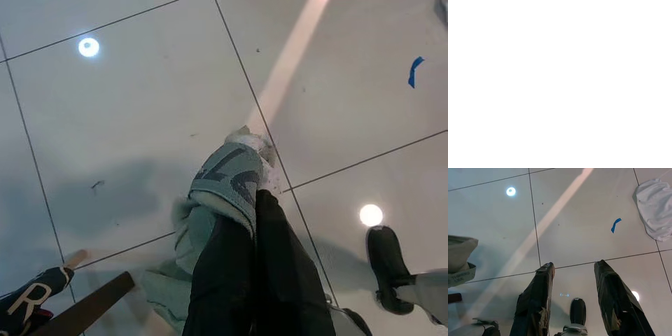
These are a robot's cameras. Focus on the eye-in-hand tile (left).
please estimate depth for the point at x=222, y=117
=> 69.5 cm.
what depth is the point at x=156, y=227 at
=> 66.5 cm.
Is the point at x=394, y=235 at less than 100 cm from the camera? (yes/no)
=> Yes.
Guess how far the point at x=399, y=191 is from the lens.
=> 67.2 cm.
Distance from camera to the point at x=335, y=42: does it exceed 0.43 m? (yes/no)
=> Yes.
